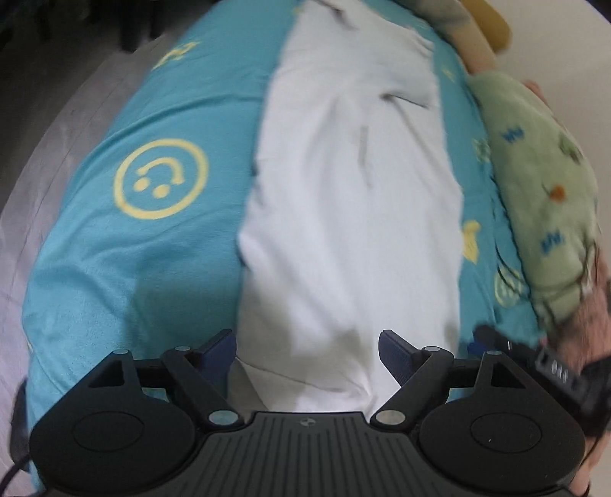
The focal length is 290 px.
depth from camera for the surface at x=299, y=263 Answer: Approx. 8 inches.
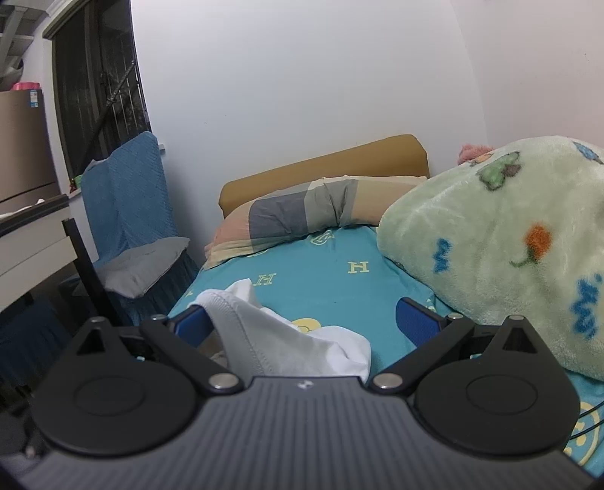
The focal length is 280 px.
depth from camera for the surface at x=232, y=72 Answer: Approx. 41 inches.
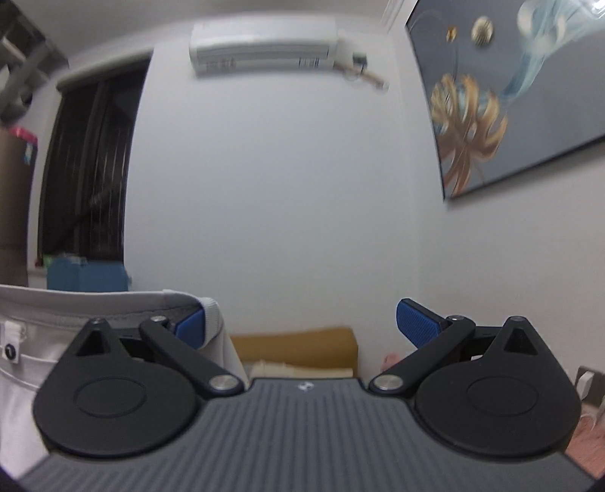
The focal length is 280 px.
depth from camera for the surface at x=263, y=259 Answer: Approx. 51 inches.
